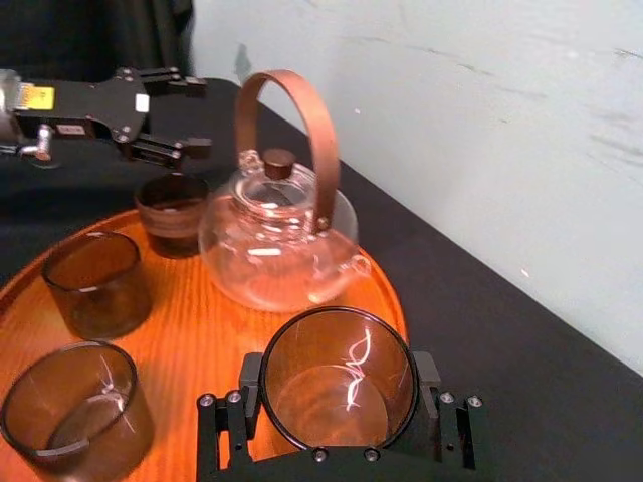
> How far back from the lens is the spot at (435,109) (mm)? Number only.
435
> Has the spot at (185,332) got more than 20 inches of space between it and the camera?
no
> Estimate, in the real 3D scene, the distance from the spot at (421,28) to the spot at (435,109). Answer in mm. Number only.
86
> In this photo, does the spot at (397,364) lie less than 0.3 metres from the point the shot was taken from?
yes
